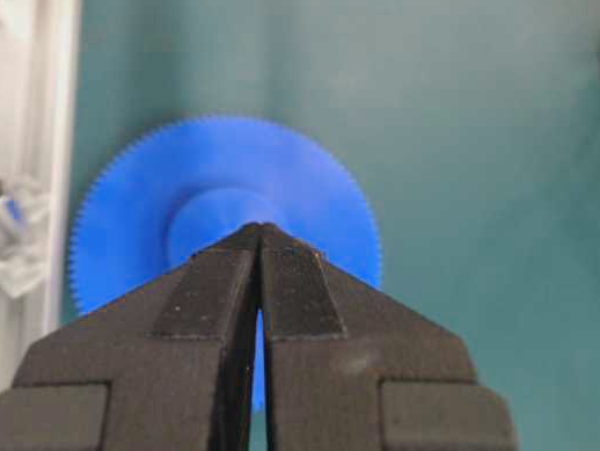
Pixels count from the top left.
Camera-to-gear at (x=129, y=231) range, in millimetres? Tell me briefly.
Roughly 353 mm from the viewpoint.

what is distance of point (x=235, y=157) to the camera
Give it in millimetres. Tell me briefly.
Depth: 377 mm.

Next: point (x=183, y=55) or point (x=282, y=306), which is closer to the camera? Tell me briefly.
Closer: point (x=282, y=306)

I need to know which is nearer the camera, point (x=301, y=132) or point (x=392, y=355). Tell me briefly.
The nearer one is point (x=392, y=355).

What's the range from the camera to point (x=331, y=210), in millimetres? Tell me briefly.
Maybe 374 mm.

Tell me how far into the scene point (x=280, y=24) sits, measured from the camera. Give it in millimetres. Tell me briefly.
The depth is 426 mm.

